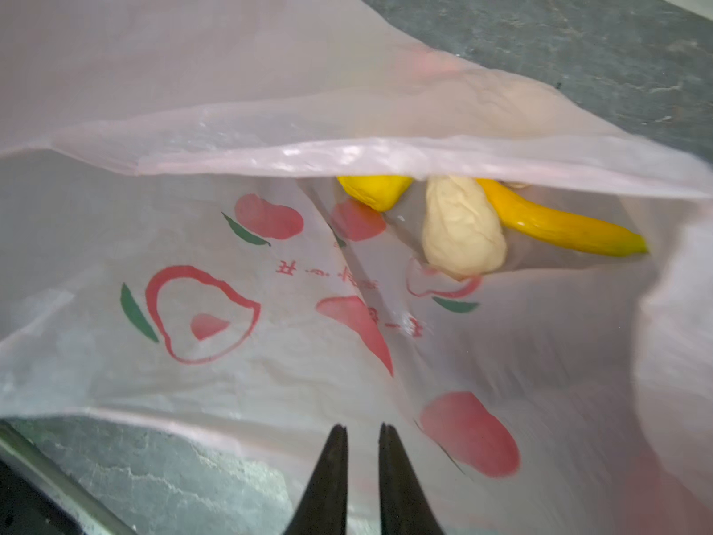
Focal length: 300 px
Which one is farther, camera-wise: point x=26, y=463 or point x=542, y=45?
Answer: Point x=542, y=45
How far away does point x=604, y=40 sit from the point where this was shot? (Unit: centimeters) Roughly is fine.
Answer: Approx. 33 cm
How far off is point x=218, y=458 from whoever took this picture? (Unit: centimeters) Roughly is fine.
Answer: Approx. 24 cm
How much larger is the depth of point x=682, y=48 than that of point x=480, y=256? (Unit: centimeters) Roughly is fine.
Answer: Approx. 10 cm
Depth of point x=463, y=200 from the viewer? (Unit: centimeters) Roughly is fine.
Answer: Approx. 23 cm
